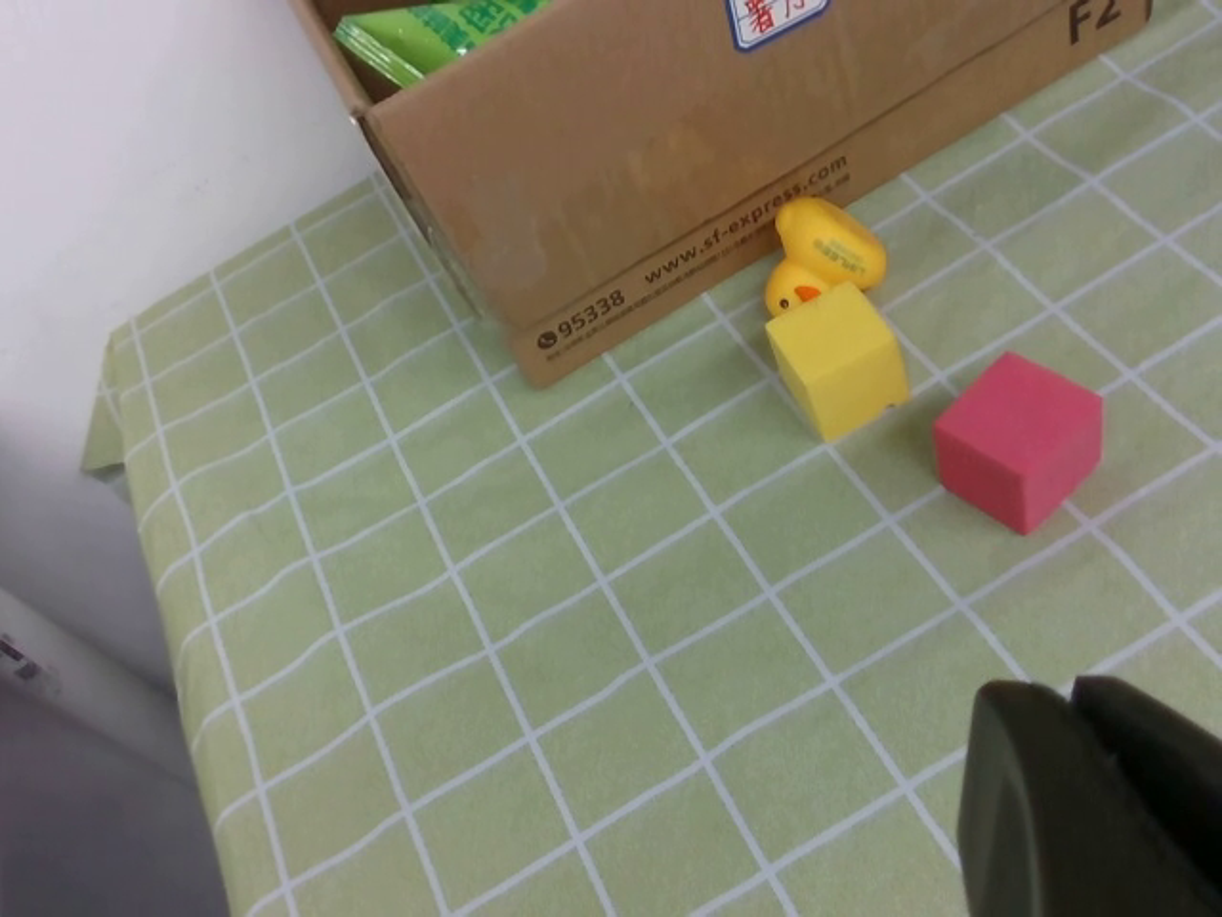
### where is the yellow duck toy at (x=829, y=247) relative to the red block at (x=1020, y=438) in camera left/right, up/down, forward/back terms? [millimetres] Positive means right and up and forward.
-48, 76, 69

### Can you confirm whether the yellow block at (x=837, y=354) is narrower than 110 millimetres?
yes

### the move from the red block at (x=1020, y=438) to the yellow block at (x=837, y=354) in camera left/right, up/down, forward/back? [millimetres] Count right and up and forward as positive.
-51, 32, 41

